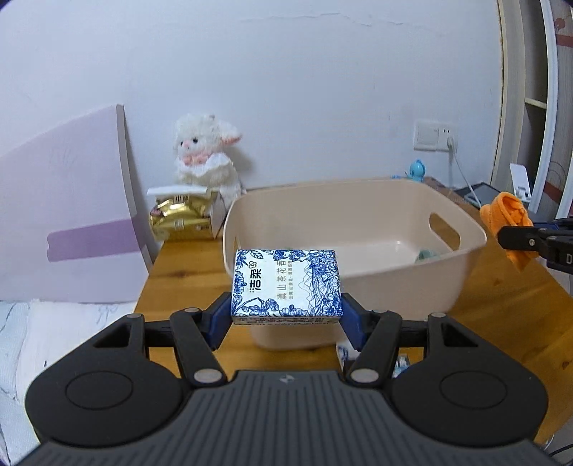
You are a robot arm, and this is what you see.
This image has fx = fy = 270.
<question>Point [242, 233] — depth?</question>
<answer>0.370 m.</answer>
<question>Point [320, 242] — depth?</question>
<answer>0.429 m.</answer>
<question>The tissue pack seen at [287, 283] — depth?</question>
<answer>0.144 m.</answer>
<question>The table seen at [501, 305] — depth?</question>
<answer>0.293 m.</answer>
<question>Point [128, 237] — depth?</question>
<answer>0.602 m.</answer>
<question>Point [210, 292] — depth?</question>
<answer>0.376 m.</answer>
